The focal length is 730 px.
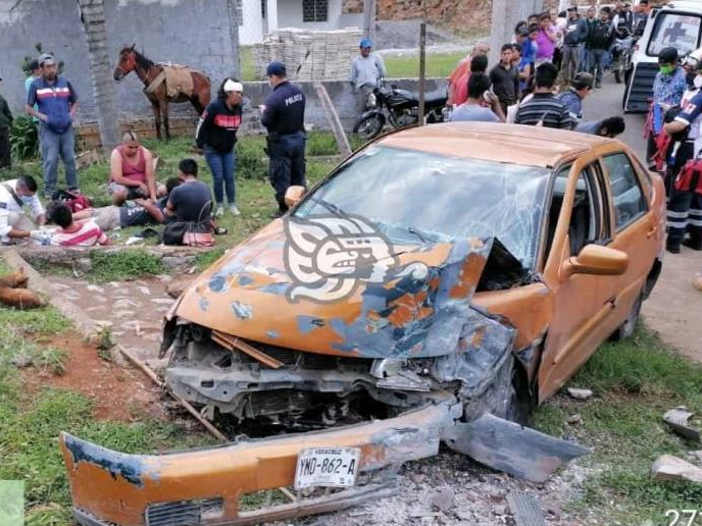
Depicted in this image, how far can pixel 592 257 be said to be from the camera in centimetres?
389

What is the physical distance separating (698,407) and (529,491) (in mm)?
1928

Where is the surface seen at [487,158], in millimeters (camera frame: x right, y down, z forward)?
(823, -632, 4394)

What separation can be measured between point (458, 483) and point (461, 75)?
6399 millimetres

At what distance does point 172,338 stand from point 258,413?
26.2 inches

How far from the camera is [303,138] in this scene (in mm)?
8572

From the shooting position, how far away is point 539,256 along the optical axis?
3906 mm

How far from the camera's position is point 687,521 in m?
3.49

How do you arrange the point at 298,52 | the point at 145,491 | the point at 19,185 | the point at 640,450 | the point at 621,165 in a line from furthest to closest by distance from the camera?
the point at 298,52, the point at 19,185, the point at 621,165, the point at 640,450, the point at 145,491

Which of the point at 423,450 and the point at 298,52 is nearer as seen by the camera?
the point at 423,450

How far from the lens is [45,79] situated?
30.0ft

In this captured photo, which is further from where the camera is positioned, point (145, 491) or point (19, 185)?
point (19, 185)

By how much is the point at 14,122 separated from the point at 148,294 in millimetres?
7184

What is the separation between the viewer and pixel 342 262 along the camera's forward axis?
366 centimetres

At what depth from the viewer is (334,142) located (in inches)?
498

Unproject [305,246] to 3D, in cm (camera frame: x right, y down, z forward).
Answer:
(-25, -9, 395)

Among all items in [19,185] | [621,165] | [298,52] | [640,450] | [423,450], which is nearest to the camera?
[423,450]

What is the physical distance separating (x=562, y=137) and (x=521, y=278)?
1529 mm

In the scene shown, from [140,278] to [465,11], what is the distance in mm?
33931

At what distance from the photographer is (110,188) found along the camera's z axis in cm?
952

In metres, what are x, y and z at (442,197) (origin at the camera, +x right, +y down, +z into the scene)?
(0.53, -0.38, 4.20)

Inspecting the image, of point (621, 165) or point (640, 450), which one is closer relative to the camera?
point (640, 450)

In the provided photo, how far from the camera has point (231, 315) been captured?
3.40 metres
